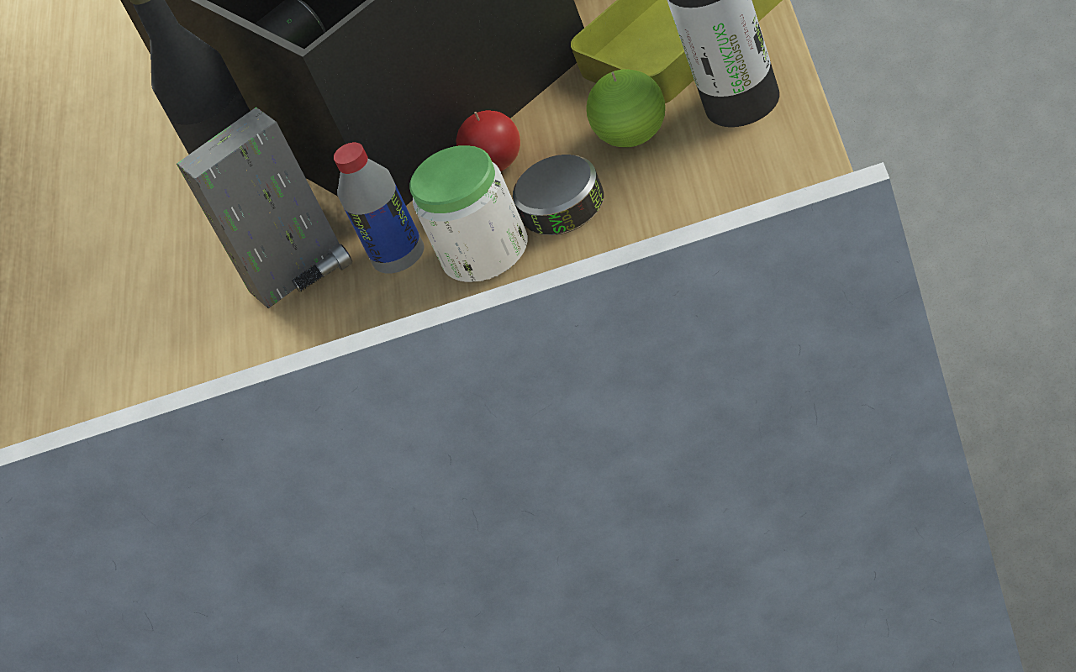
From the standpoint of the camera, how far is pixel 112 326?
87.21 inches

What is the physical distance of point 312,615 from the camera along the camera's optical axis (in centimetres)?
189.1

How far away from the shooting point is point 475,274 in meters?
2.069

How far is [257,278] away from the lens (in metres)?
2.130

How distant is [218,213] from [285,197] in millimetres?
72

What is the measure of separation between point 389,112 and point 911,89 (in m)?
1.399

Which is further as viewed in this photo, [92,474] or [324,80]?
[324,80]

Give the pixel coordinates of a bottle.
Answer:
[377,211]

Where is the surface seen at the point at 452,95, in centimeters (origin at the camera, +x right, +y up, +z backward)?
(-8.6, 24.3, -218.6)

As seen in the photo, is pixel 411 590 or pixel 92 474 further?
pixel 411 590

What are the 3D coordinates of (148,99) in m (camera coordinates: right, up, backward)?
(-0.448, 0.272, -2.490)

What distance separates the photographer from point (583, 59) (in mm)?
2229

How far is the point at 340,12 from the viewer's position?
2486 millimetres

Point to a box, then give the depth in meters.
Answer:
(259, 205), 2.093 meters

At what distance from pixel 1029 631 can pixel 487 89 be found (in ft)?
3.112

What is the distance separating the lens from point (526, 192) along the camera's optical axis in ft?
6.886

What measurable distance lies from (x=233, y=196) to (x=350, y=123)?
13.9 centimetres

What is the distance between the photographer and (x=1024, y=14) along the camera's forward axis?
3.370 metres

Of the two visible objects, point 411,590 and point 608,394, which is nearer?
point 608,394
